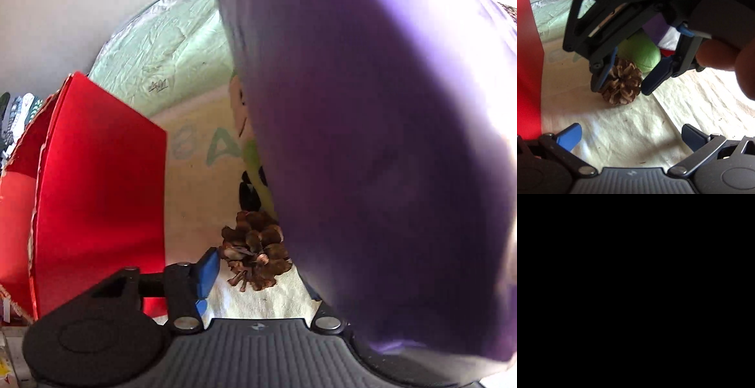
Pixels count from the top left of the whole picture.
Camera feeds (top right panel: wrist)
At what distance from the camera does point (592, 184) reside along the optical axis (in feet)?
0.17

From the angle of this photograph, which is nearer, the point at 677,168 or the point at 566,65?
the point at 677,168

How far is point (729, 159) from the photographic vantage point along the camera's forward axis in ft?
0.21

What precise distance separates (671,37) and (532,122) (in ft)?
0.56

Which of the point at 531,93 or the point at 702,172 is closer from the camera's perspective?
the point at 702,172

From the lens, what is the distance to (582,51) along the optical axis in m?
0.11

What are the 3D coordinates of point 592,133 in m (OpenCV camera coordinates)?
(-0.046, 0.039, 0.158)

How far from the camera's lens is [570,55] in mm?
238

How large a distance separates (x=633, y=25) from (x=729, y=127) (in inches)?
6.36

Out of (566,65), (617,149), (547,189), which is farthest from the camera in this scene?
(566,65)

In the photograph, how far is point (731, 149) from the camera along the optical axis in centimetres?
8.4

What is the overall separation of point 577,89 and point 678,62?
13.1cm

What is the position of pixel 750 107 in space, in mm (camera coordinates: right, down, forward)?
(169, 18, 183)

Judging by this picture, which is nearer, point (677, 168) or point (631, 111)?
point (677, 168)

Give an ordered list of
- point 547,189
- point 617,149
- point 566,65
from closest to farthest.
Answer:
point 547,189 → point 617,149 → point 566,65

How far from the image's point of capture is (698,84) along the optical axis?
0.676 feet

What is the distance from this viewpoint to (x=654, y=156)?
146 mm

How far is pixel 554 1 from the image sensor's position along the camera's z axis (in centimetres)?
42.6

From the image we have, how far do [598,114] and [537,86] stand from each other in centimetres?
9.5

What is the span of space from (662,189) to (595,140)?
0.380ft

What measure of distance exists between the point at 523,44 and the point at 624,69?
0.13 metres

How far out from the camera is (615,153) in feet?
0.48

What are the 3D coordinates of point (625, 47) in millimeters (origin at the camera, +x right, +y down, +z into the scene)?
(-12, -58, 179)
